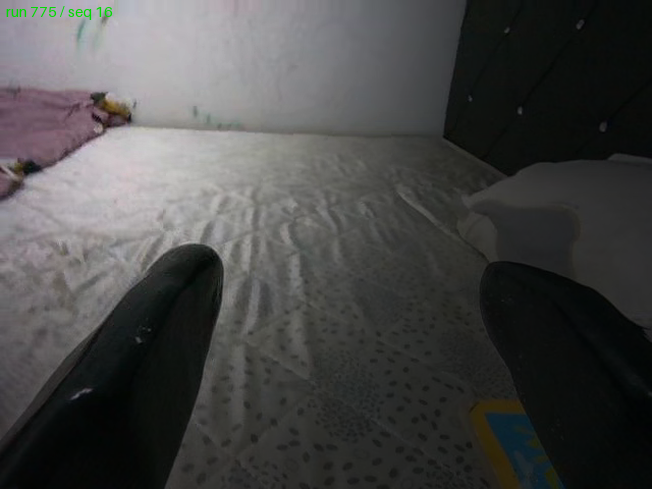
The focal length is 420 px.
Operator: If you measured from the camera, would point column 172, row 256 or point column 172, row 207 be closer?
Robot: point column 172, row 256
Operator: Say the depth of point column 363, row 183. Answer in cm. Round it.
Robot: about 95 centimetres
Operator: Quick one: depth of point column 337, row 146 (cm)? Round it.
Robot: about 126 centimetres
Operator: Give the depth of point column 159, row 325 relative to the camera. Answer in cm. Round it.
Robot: about 7 centimetres
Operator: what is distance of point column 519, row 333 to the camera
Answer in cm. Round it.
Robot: about 9 centimetres
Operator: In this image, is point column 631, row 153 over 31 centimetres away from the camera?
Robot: yes
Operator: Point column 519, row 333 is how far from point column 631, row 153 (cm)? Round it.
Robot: about 82 centimetres
